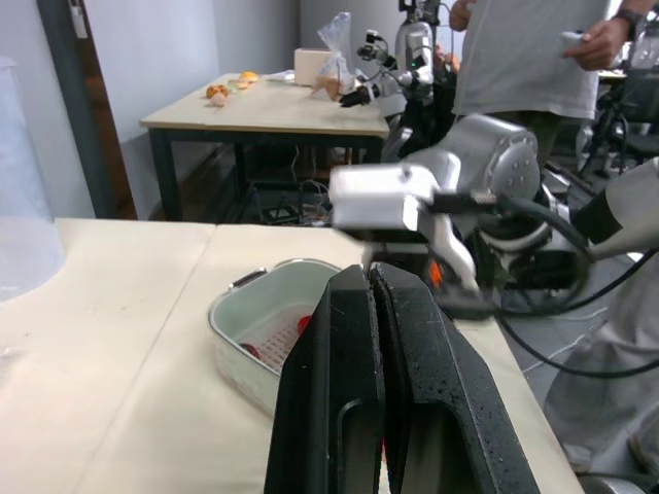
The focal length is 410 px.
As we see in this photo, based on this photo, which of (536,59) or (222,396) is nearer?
(222,396)

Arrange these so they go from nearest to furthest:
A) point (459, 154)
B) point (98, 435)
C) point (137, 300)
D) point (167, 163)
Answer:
point (459, 154) → point (98, 435) → point (137, 300) → point (167, 163)

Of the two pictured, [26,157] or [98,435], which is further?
[26,157]

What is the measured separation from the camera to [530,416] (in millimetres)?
376

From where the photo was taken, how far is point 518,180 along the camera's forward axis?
0.271 metres

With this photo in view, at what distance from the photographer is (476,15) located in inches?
41.58

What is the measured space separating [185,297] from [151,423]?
0.582ft

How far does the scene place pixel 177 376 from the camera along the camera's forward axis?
1.297 feet

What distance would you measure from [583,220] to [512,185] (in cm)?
11.6

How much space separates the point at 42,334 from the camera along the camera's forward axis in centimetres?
43.9

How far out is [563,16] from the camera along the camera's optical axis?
960mm

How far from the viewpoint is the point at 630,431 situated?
1018 millimetres

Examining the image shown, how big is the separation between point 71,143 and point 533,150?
1169 mm

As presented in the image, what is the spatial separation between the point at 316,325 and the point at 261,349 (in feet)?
1.157

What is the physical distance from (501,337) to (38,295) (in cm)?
56.2

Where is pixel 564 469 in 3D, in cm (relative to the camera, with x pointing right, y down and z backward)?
(19.4, 18.5, -33.3)

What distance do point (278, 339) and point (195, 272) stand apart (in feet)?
0.640

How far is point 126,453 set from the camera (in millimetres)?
327

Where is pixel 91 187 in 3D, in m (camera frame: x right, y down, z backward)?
(-0.680, -0.167, -1.139)

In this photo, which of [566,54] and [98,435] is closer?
[98,435]

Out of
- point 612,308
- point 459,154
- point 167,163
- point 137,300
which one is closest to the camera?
point 459,154

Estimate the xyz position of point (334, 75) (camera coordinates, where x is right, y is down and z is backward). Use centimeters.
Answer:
(1.1, -64.1, -151.6)

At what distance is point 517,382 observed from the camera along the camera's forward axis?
0.410 meters
